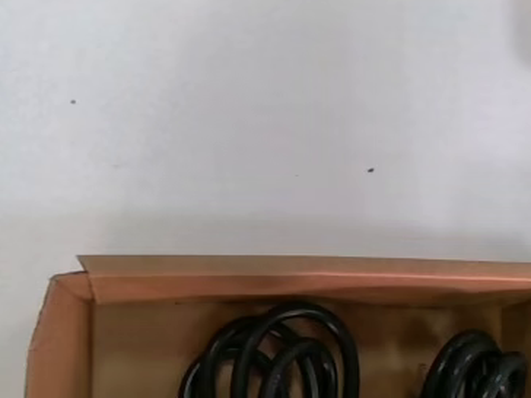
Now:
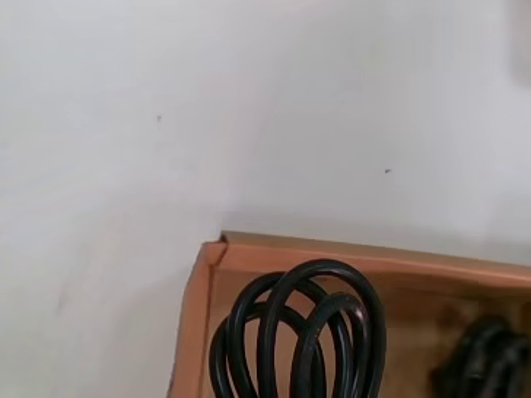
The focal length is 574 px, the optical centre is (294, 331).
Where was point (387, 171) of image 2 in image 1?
[366, 162]
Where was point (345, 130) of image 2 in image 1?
[313, 110]
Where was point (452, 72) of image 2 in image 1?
[445, 43]
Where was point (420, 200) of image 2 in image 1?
[407, 198]
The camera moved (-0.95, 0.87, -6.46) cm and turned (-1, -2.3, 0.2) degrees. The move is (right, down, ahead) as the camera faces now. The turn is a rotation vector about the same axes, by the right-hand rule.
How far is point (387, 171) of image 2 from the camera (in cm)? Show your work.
In image 1: (366, 162)
Lens distortion: small
With the camera's turn undone = (366, 162) rotated by (1, 2.3, -0.2) degrees = (389, 150)
Disparity in y = 150 - 171 = -21 px
Pixels from centre = 150 - 331 = -181 px
Depth = (focal length · move down - pixels from centre · move ahead) / disparity = (574 · 0.87 - (-181) · (-6.46)) / (-21) = (499.38 - 1169.26) / (-21) = -669.88 / (-21) = 31.9 cm
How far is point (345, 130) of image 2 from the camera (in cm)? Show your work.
In image 1: (313, 110)
Lens distortion: small
With the camera's turn undone = (313, 110) rotated by (1, 2.3, -0.2) degrees = (336, 98)
Disparity in y = 98 - 130 = -32 px
Pixels from centre = 98 - 331 = -233 px
Depth = (focal length · move down - pixels from centre · move ahead) / disparity = (574 · 0.87 - (-233) · (-6.46)) / (-32) = (499.38 - 1505.18) / (-32) = -1005.8 / (-32) = 31.4 cm
